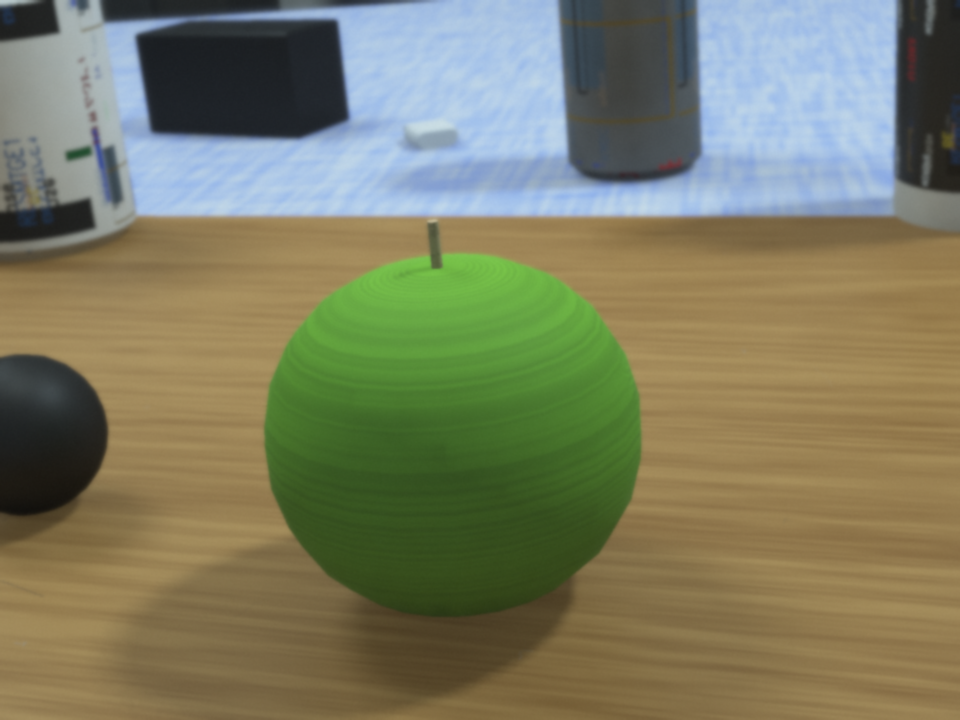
- the spot at (50, 390) depth value (cm): 37.3
- the plug at (431, 134) observed depth (cm): 77.8
- measured depth of the ball at (47, 434) (cm): 36.9
- the spot at (80, 417) distance from viewpoint (cm): 37.6
- estimated depth of the block at (244, 77) (cm): 83.8
- measured distance the plug at (431, 134) to the block at (244, 77) (cm): 13.2
- depth at the spot at (478, 506) (cm): 28.4
- the spot at (920, 218) observed depth (cm): 56.7
